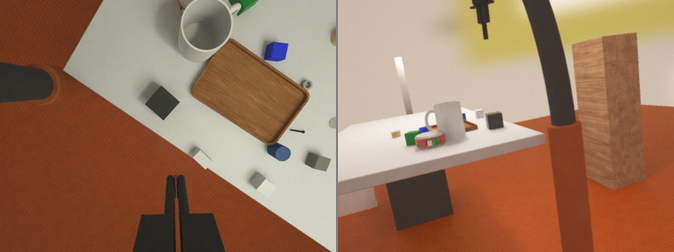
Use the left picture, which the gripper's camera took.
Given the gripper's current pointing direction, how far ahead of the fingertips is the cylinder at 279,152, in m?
Roughly 0.257 metres
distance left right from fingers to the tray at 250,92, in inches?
Right: 6.6 inches
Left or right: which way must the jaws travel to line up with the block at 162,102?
Left
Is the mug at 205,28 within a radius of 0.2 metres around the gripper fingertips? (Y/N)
N
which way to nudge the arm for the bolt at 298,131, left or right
Right
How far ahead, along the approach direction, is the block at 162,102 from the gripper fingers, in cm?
Roughly 24.4 centimetres
